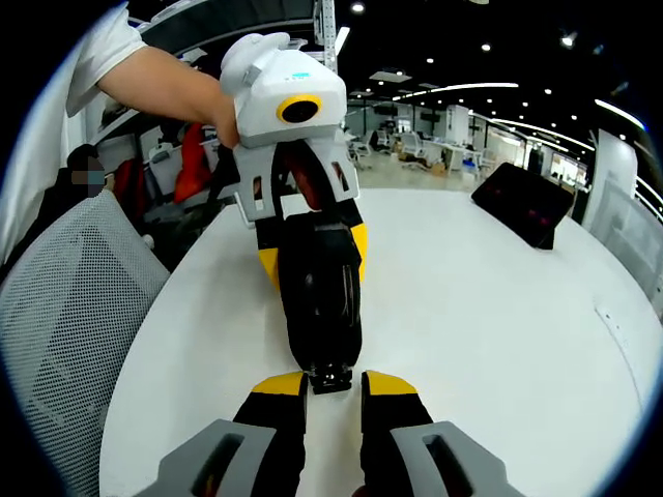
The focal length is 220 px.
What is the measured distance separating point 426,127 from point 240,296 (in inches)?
229.14

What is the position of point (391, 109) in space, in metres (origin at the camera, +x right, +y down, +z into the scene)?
(1.384, -3.767, 4.266)

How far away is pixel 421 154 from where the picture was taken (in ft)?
12.720

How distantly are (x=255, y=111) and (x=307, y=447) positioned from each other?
198 mm

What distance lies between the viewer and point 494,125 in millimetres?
3367

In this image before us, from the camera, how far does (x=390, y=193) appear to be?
45.0cm

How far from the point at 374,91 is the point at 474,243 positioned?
5.660 m

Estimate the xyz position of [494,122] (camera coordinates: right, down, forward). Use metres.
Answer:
(3.820, -3.357, 3.350)

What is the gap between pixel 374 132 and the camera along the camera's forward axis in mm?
4562

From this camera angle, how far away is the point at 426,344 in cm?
15.1

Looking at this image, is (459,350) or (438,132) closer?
(459,350)

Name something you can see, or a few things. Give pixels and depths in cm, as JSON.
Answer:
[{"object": "case", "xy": [322, 300], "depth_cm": 11.4}, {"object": "small blade-end hook", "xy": [332, 380], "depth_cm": 11.8}]

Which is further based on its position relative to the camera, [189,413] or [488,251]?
[488,251]

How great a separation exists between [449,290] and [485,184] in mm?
385

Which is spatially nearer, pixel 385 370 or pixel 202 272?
pixel 385 370

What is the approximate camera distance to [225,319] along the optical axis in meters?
0.178

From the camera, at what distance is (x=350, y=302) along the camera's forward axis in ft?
0.383

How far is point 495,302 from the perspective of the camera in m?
0.177
